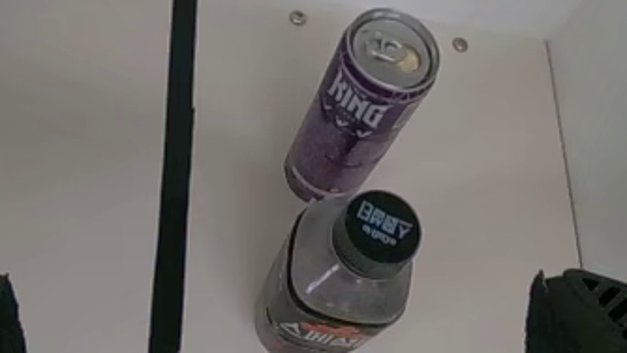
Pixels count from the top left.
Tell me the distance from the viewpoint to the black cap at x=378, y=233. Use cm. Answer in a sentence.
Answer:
In camera coordinates, the black cap at x=378, y=233 has a depth of 35 cm.
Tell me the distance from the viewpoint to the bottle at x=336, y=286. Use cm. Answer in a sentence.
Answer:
In camera coordinates, the bottle at x=336, y=286 has a depth of 37 cm.
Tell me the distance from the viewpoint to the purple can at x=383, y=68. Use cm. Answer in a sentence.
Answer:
In camera coordinates, the purple can at x=383, y=68 has a depth of 40 cm.
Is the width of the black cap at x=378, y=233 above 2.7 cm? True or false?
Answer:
true
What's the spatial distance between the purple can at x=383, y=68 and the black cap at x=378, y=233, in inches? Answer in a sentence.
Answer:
The black cap at x=378, y=233 lies at a distance from the purple can at x=383, y=68 of about 4 in.
